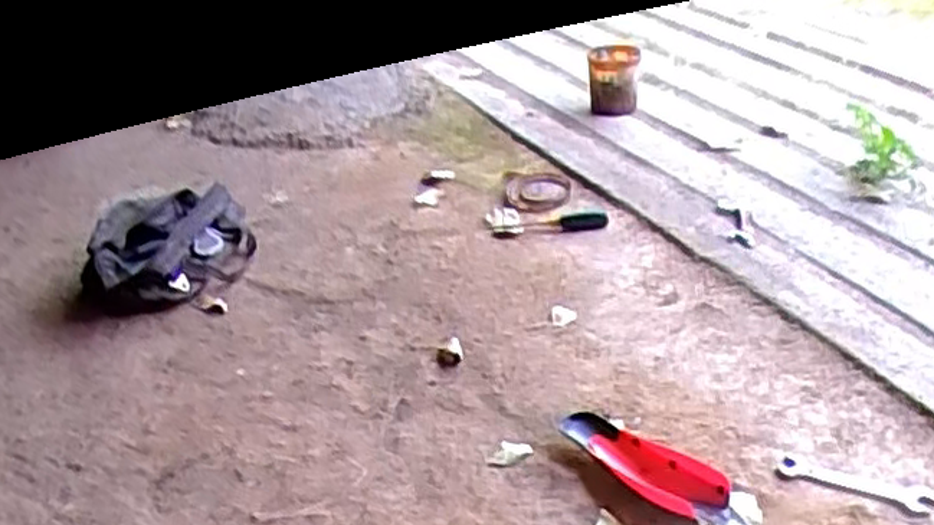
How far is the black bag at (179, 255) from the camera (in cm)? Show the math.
Edges: (80, 273), (257, 243)
Physical size across the line of sight ≈ 32.3 cm
Size in pixels = √((257 − 80)² + (273 − 243)²) = 180 px
Focal length ≈ 930 px
Distance from the camera = focal length × physical size / size in pixels = 930 × 32.3 / 180 = 166.9 cm
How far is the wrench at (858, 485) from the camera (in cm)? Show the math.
Edges: (774, 467), (933, 505)
Physical size across the line of sight ≈ 20.3 cm
Size in pixels = √((933 − 774)² + (505 − 467)²) = 163 px
Distance from the camera = focal length × physical size / size in pixels = 930 × 20.3 / 163 = 115.8 cm
